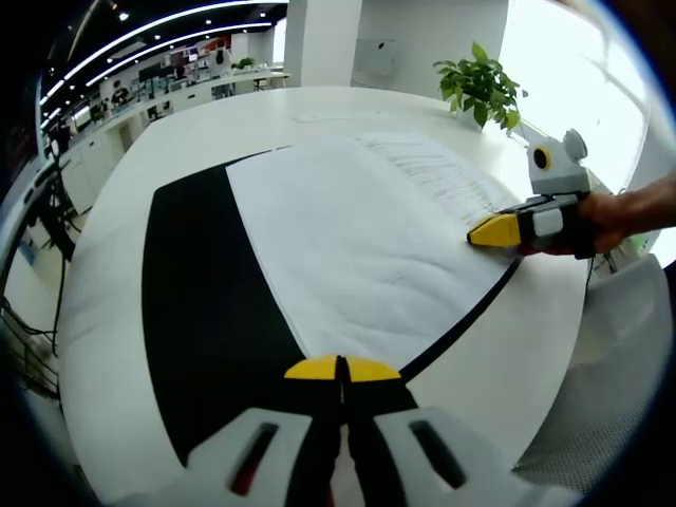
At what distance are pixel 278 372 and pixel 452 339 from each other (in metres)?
0.118

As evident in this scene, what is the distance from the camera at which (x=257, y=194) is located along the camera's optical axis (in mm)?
215

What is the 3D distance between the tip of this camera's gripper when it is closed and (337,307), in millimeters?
36

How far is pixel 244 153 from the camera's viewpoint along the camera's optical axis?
28.5 cm

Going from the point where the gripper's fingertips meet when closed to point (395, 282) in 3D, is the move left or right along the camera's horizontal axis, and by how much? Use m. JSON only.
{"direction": "right", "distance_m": 0.036}

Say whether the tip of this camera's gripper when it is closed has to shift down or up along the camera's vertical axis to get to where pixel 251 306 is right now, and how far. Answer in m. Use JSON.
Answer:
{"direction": "up", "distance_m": 0.023}

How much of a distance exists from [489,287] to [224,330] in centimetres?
20.7

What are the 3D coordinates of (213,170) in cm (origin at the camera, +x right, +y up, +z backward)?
(-17.0, 11.1, -25.0)

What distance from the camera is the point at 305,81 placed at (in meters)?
2.076

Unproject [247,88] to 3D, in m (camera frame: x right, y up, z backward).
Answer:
(-1.941, 3.453, -3.400)

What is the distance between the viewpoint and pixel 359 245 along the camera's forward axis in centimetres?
17.8

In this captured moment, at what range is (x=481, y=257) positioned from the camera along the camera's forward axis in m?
0.179

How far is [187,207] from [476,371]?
0.306 m

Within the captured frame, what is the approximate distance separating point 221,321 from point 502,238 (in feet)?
0.764

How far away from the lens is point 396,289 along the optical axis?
15.4 cm

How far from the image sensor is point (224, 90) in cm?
296.9

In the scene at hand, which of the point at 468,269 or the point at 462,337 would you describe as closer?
the point at 462,337

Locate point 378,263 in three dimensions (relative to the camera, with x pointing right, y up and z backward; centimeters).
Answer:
(2.9, -0.8, -16.8)

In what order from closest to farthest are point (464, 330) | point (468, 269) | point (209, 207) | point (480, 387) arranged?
1. point (480, 387)
2. point (464, 330)
3. point (468, 269)
4. point (209, 207)

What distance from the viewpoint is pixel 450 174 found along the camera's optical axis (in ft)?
0.920

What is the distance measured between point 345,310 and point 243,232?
0.363ft

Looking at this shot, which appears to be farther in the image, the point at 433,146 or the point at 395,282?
the point at 433,146

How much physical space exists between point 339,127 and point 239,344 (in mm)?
409

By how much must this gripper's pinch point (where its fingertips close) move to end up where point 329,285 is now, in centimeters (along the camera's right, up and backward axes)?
(-1.2, 3.6, -3.7)

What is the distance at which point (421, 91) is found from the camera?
210.7 centimetres

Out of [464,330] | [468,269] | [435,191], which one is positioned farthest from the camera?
[435,191]

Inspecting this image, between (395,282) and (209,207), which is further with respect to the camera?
(209,207)
